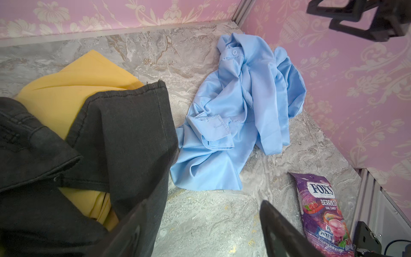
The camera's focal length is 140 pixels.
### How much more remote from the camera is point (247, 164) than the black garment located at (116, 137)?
Estimated 15.5 centimeters.

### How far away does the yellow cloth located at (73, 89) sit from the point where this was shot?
Estimated at 20.3 centimeters.

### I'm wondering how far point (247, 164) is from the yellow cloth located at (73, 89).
Best guess: 34.3 centimeters.

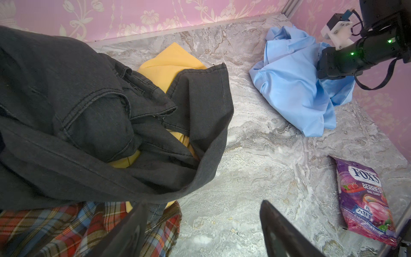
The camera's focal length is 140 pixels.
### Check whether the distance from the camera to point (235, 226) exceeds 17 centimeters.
Yes

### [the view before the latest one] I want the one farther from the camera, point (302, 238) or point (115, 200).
It's point (115, 200).

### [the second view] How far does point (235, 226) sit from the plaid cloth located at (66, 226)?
Looks like 26.0 centimeters.

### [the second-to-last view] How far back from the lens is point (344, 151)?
About 54.3 centimeters from the camera.

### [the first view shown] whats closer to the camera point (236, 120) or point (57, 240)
Closer: point (57, 240)

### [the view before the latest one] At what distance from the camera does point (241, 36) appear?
Point (241, 36) sits about 37.7 centimeters away.

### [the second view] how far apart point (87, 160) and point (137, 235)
Close to 12.5 centimeters.

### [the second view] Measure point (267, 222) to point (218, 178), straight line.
About 23.2 centimeters.

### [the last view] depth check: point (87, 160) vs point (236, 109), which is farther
Looks like point (236, 109).

